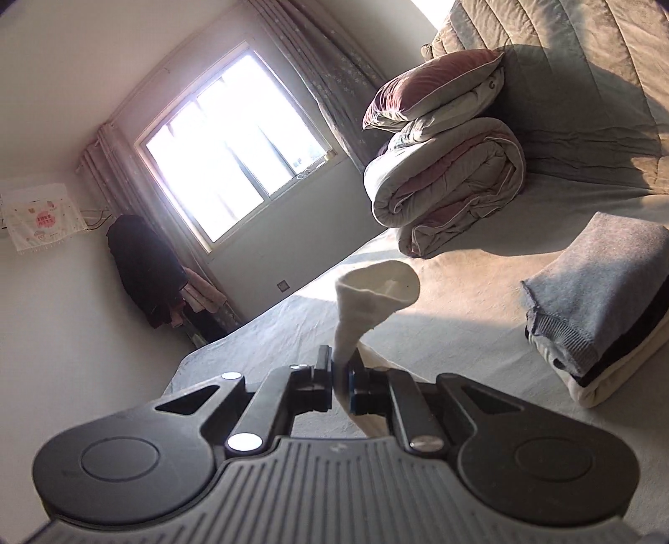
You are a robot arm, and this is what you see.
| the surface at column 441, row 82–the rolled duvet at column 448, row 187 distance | 0.31 m |
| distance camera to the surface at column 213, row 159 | 2.46 m |
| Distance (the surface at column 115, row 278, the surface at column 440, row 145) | 2.64 m |
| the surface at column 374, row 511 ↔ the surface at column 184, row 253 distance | 2.81 m |
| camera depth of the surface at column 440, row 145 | 0.80 m |
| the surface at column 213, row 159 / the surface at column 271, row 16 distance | 1.37 m |
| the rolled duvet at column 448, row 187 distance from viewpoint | 0.83 m |
